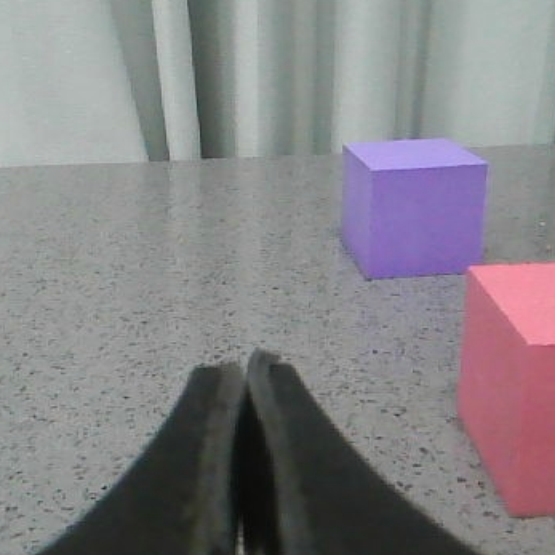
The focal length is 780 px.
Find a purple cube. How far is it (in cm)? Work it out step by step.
Pixel: (411, 191)
Endpoints: (343, 208), (483, 208)
Size in the image = 483 - 343 = 140 px
Actual size: about 7.8 cm
Distance = focal length * actual size / size in the image = 780 * 7.8 / 140 = 43.5 cm
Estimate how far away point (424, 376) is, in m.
0.318
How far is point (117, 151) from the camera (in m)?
0.655
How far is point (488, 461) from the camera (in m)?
0.259
